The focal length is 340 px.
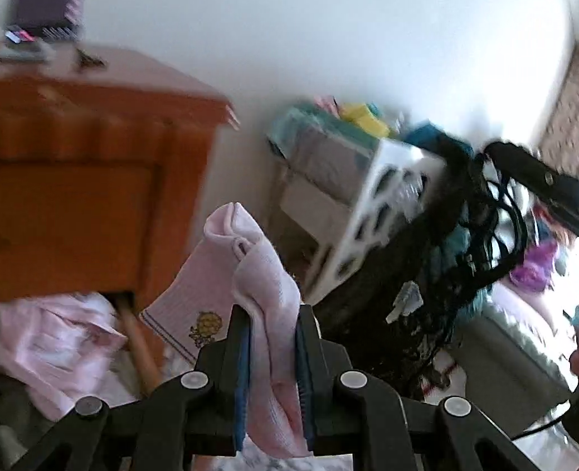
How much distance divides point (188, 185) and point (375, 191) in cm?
49.3

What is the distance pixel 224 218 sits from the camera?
0.469ft

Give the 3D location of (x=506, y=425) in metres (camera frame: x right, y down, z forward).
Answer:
(0.631, 0.546, 0.726)

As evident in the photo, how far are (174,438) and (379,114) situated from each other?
0.83 metres

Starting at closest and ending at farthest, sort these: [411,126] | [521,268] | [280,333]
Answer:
[280,333] → [411,126] → [521,268]

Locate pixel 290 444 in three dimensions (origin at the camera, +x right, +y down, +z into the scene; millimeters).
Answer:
(1, 76, 108)

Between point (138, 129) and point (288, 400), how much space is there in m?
0.23

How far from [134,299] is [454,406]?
38.0 cm

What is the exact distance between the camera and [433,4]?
84.4 centimetres

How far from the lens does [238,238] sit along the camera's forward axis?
13.4 cm

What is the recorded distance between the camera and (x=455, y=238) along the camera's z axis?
81.4 centimetres

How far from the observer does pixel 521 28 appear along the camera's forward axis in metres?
1.29

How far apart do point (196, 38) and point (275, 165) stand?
1.256ft

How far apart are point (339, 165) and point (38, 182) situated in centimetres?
59.2

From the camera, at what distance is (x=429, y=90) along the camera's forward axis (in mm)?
1073

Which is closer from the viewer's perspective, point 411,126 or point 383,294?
point 383,294

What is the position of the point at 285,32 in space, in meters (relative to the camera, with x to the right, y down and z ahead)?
(-0.004, -0.442, 0.653)

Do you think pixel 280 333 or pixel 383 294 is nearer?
pixel 280 333

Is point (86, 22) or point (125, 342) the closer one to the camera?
point (125, 342)

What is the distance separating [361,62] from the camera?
0.82 metres

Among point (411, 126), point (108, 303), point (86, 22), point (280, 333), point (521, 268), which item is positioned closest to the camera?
point (280, 333)

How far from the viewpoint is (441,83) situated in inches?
43.06

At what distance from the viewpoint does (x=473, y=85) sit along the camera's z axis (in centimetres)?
124.7
